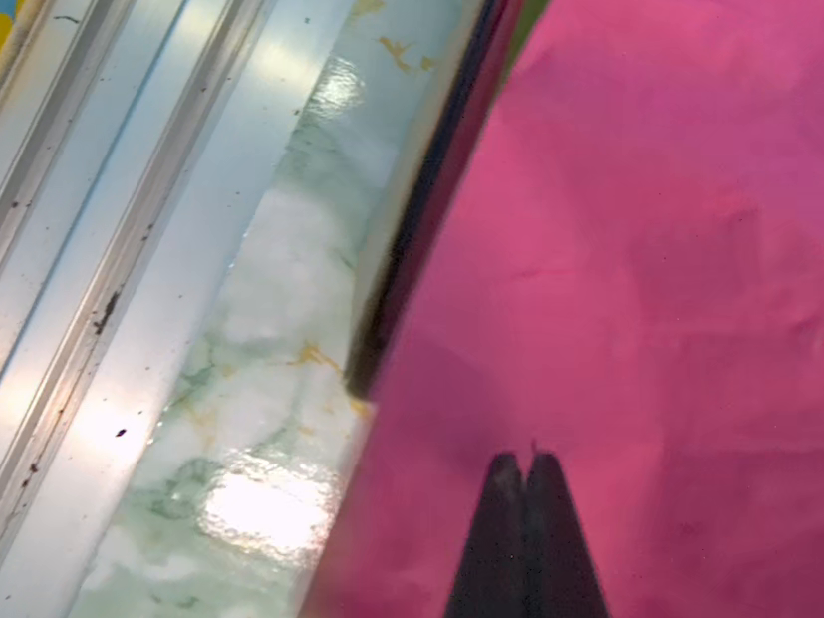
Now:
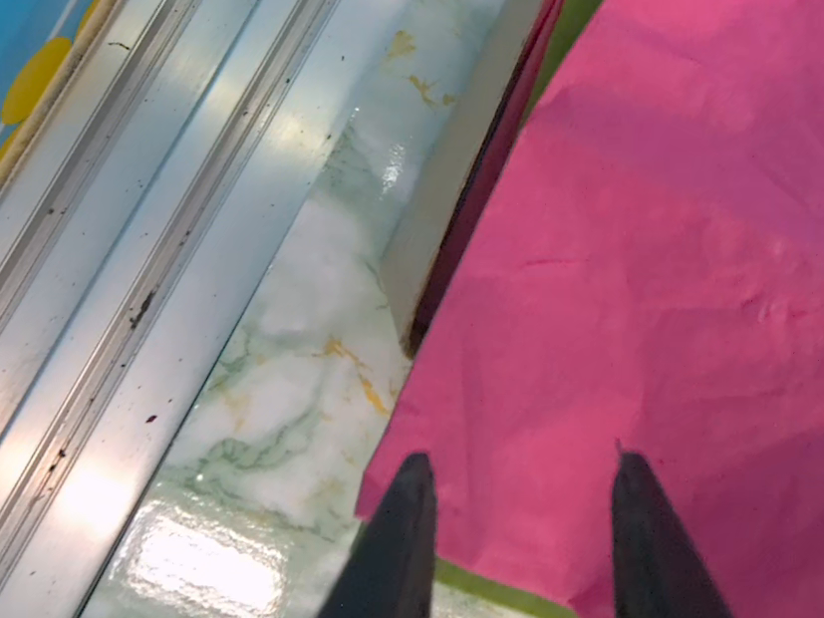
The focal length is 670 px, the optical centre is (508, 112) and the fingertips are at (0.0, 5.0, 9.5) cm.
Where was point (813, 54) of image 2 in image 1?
out of view
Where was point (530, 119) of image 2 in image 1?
[504, 90]
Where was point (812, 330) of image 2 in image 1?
out of view
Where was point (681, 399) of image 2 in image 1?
[711, 449]
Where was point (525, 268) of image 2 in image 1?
[505, 281]
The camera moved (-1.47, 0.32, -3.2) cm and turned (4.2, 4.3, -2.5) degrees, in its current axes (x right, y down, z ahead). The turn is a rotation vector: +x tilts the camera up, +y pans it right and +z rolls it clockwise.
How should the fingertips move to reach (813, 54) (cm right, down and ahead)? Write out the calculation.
In image 1: out of view, so can't triangulate
Estimated depth ≈ 15.0 cm
Right of the camera = (x − centre x) × depth ÷ focal length = (813 − 508) × 15.0 ÷ 670 = 6.8 cm
Down from the camera = (y − centre y) × depth ÷ focal length = (54 − 112) × 15.0 ÷ 670 = -1.3 cm
Offset = (right, down, depth) − fingertips = (6.8, -1.3, 15.0) − (0.0, 5.0, 9.5) = (6.8, -6.3, 5.5) cm
Is that point where the fingertips would close? no
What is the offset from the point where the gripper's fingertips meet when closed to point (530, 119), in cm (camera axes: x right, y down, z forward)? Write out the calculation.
In image 1: (504, 90)
Lens distortion: small
Corrected for the turn = (504, 90) rotated by (-4.2, -4.3, 2.5) degrees = (453, 138)
Shift in x = 453 − 530 = -77 px
Pixels from centre = 453 − 508 = -55 px
Depth = (focal length × move right − pixels from centre × move ahead) ÷ shift = (670 × (-1.47) − (-55) × (-3.2)) ÷ (-77) = (-984.9 − 176) ÷ (-77) = -1160.9 ÷ (-77) = 15.1 cm
Right of the camera = (x − centre x) × depth ÷ focal length = (530 − 508) × 15.1 ÷ 670 = 0.5 cm
Down from the camera = (y − centre y) × depth ÷ focal length = (119 − 112) × 15.1 ÷ 670 = 0.2 cm
Offset = (right, down, depth) − fingertips = (0.5, 0.2, 15.1) − (0.0, 5.0, 9.5) = (0.5, -4.8, 5.6) cm
Is that point where the fingertips would close? no
